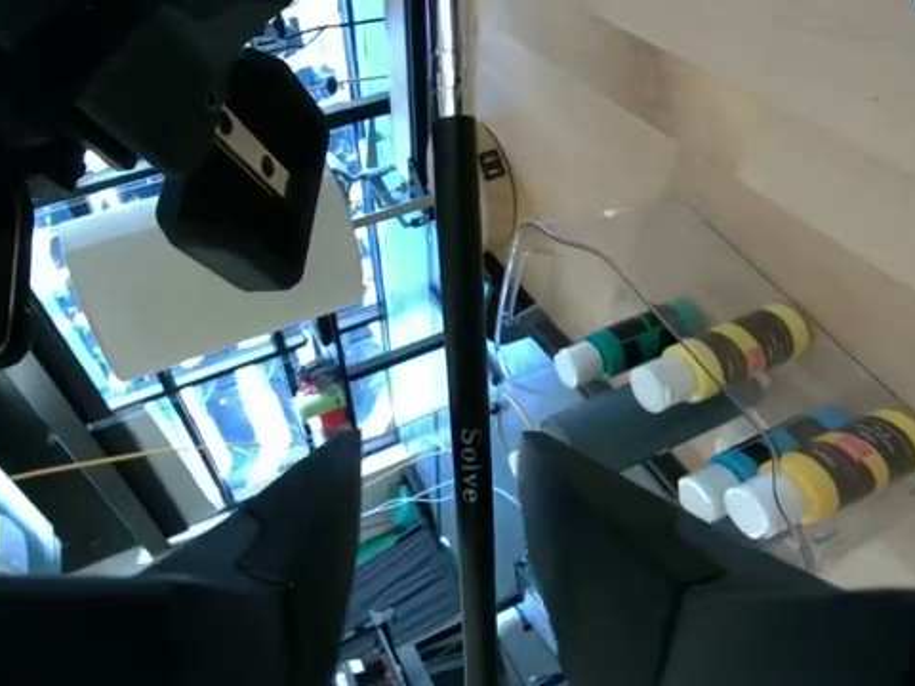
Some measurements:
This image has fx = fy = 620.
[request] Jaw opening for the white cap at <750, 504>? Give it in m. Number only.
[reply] 0.032
